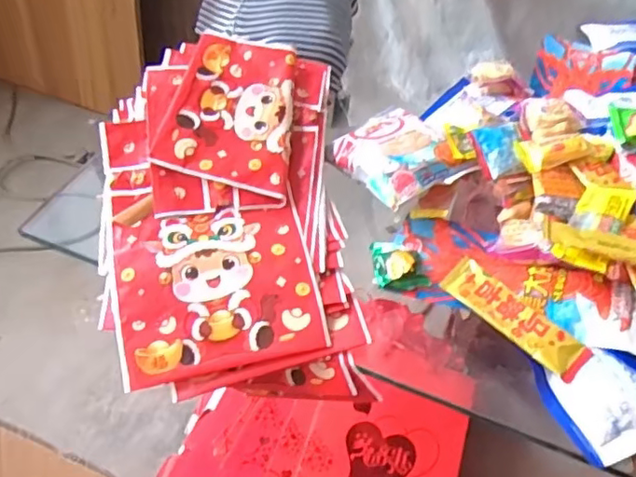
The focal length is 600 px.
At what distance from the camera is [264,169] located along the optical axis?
48.4 centimetres

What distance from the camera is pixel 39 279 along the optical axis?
3.303 feet

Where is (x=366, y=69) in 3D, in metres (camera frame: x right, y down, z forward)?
(0.093, -0.321, 1.136)

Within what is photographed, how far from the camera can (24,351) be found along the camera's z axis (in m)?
0.94

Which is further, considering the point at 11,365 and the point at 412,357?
the point at 11,365

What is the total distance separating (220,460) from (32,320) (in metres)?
0.45

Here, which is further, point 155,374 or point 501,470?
point 501,470

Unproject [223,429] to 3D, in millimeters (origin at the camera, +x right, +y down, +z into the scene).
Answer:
(-124, 250, 785)

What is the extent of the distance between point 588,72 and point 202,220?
17.32 inches

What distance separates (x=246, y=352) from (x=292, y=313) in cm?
4.2

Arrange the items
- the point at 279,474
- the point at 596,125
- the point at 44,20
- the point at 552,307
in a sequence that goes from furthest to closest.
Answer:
the point at 44,20, the point at 279,474, the point at 596,125, the point at 552,307

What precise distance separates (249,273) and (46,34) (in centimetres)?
104.2

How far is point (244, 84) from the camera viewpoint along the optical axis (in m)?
0.52

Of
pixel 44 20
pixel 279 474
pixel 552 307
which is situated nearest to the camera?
pixel 552 307

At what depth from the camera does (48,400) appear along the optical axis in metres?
0.88

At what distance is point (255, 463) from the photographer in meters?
0.73

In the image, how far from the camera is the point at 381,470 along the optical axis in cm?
72.5

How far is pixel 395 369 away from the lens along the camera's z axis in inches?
31.10

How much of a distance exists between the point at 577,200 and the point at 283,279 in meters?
0.25

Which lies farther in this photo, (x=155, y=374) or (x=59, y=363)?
(x=59, y=363)

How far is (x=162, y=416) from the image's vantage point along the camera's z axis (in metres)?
0.90

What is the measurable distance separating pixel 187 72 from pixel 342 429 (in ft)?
1.53

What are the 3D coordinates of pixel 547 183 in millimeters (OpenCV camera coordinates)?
(189, -45, 493)
